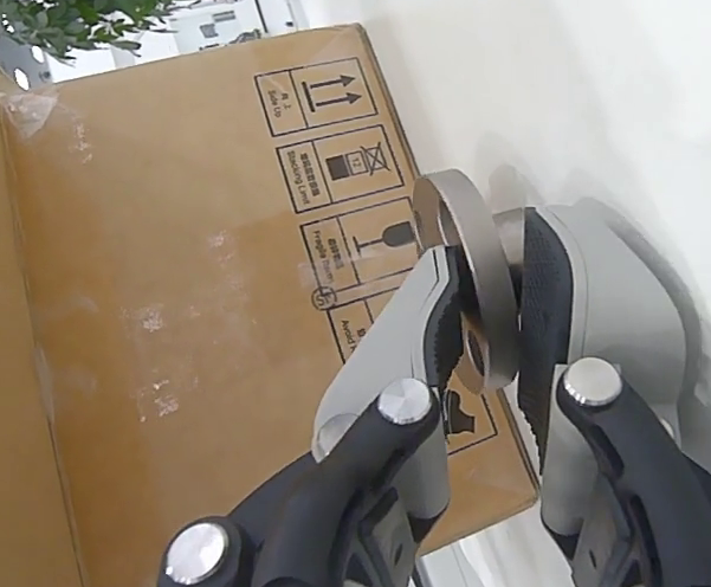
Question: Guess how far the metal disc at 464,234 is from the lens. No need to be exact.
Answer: about 13 cm

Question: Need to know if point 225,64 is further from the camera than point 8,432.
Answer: yes

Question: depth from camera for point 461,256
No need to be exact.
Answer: about 13 cm

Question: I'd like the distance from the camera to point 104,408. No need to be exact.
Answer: about 24 cm

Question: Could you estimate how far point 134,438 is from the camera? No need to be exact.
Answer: about 24 cm

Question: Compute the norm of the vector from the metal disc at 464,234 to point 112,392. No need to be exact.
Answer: about 17 cm

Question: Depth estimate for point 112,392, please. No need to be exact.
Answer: about 24 cm

